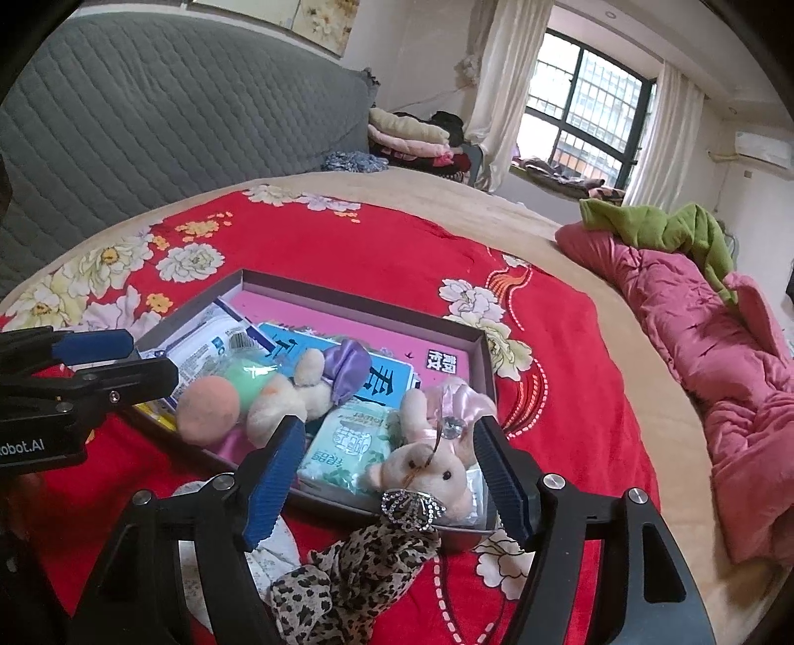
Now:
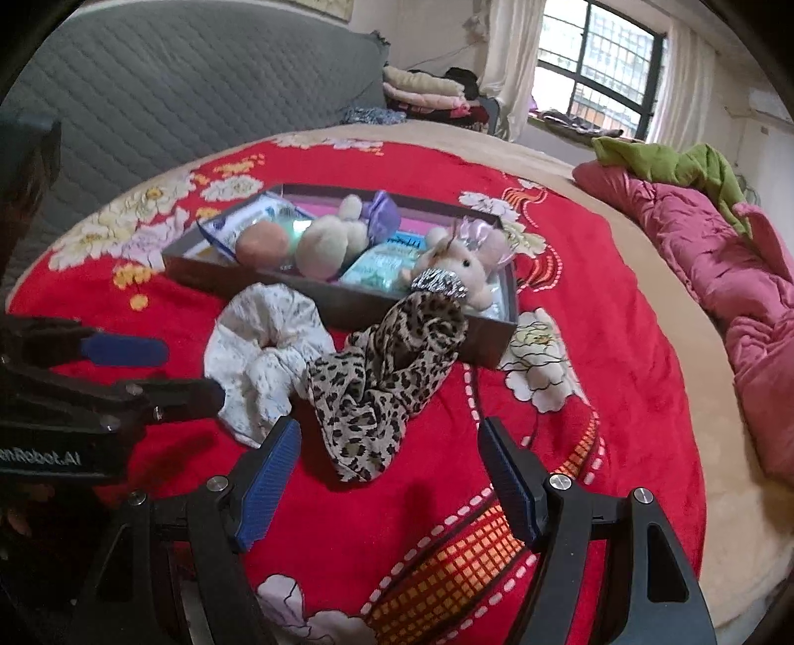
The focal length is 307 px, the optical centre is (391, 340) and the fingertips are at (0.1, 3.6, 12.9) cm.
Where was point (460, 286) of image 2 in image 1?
[437, 507]
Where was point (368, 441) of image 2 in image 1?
out of view
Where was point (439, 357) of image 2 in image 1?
[409, 575]
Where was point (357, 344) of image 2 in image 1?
[321, 567]
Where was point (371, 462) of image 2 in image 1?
out of view
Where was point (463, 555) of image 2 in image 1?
out of view
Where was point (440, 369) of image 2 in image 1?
[409, 580]
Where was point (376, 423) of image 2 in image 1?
[345, 641]
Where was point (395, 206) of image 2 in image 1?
[364, 352]
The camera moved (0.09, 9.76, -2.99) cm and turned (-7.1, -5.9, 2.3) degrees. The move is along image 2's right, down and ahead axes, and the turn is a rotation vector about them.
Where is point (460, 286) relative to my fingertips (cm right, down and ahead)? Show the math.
Match in image 1: (437, 507)
Lens distortion: too large to triangulate
Depth by eye ≈ 17.2 cm
Right of the camera ≈ 4.0 cm
Down from the camera ≈ -3.1 cm
From the fingertips = (right, down, depth) − fingertips = (4.0, -3.1, 17.2) − (0.1, 3.6, 12.9) = (3.9, -6.7, 4.3) cm
Is that point where the fingertips would close? no
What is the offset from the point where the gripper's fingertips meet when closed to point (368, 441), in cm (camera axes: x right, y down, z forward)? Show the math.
Match in image 1: out of view, so can't triangulate
Depth by eye ≈ 13.5 cm
Right of the camera ≈ -1.1 cm
Down from the camera ≈ 4.7 cm
From the fingertips = (right, down, depth) − fingertips = (-1.1, 4.7, 13.5) − (0.1, 3.6, 12.9) = (-1.2, 1.1, 0.6) cm
Is that point where the fingertips would close? maybe
